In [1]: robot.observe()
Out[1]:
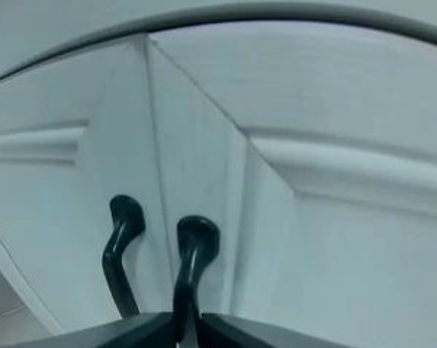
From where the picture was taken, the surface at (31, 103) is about eight centimetres away.
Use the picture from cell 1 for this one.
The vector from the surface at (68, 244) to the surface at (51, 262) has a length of five centimetres.
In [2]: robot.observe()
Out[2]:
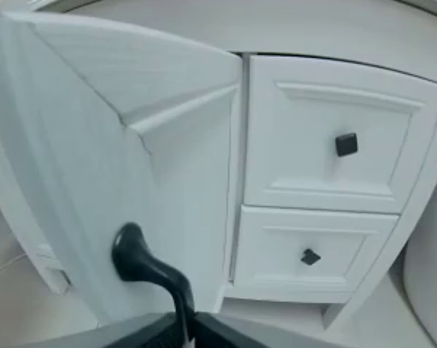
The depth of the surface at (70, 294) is fifty-nine centimetres.
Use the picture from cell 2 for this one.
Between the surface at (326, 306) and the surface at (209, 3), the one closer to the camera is the surface at (209, 3).
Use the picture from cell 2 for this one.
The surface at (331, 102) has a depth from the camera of twenty-eight centimetres.
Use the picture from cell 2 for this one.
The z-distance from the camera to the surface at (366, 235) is thirty-six centimetres.
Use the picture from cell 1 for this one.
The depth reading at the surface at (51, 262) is fourteen centimetres.
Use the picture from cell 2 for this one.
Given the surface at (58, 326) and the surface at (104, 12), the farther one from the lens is the surface at (58, 326).
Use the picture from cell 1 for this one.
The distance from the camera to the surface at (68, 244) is twelve centimetres.
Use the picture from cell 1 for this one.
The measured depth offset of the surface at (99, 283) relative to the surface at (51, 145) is four centimetres.
